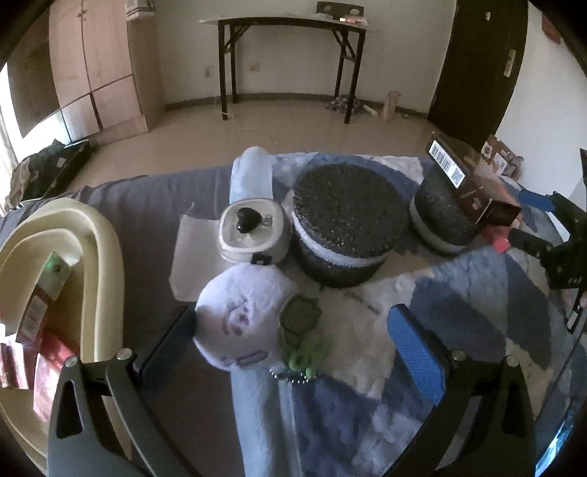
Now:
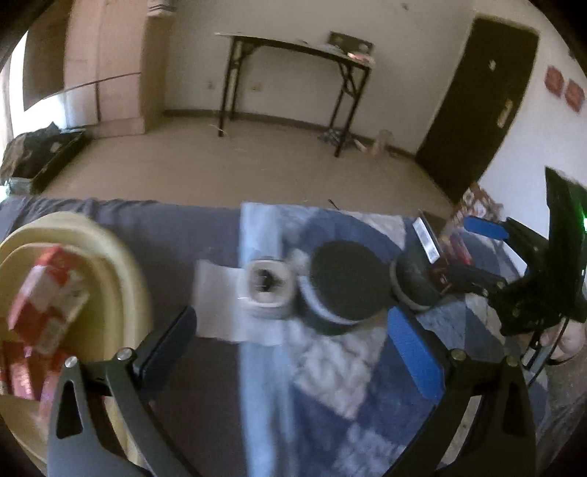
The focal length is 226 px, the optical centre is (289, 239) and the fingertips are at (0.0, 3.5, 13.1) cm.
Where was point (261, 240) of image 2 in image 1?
[246, 181]
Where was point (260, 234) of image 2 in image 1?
[245, 175]
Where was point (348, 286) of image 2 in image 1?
[351, 213]
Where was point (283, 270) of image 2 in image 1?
[267, 207]
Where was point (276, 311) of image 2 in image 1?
[263, 256]
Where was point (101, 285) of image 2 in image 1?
[83, 260]
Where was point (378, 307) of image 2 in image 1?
[397, 245]
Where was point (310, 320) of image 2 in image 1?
[312, 269]
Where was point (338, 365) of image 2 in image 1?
[354, 327]
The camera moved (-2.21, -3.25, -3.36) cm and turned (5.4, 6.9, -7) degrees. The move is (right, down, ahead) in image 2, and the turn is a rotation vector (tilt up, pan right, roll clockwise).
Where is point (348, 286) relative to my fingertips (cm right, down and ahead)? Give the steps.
Same point in image 1: (351, 213)
Lens distortion: small
With the camera's turn undone = (351, 213) rotated by (-5.4, -6.9, 7) degrees = (324, 241)
Disparity in y = 241 - 286 = -45 px
Pixels from centre = 241 - 239 = 2 px
Depth = (focal length × move down - pixels from centre × move ahead) / disparity = (226 × (-3.25) - 2 × (-3.36)) / (-45) = (-734.5 - (-6.72)) / (-45) = -727.78 / (-45) = 16.2 cm
Right of the camera ≈ 4.4 cm
Down from the camera ≈ 3.6 cm
Offset = (right, down, depth) - fingertips = (4.4, 3.6, 16.2) - (0.0, 3.5, 13.1) = (4.4, 0.1, 3.1) cm
Would the fingertips close on that exact spot? no
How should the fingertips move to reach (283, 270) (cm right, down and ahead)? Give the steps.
Same point in image 1: (267, 207)
Lens distortion: small
With the camera's turn undone = (267, 207) rotated by (-5.4, -6.9, 7) degrees = (242, 224)
Disparity in y = 224 - 270 = -46 px
Pixels from centre = 224 - 239 = -15 px
Depth = (focal length × move down - pixels from centre × move ahead) / disparity = (226 × (-3.25) - (-15) × (-3.36)) / (-46) = (-734.5 - 50.4) / (-46) = -784.9 / (-46) = 17.1 cm
Right of the camera = (x - centre x) × depth / focal length = (283 - 289) × 17.1 / 226 = -0.5 cm
Down from the camera = (y - centre y) × depth / focal length = (270 - 239) × 17.1 / 226 = 2.3 cm
Offset = (right, down, depth) - fingertips = (-0.5, 2.3, 17.1) - (0.0, 3.5, 13.1) = (-0.5, -1.2, 4.0) cm
Would the fingertips close on that exact spot? no
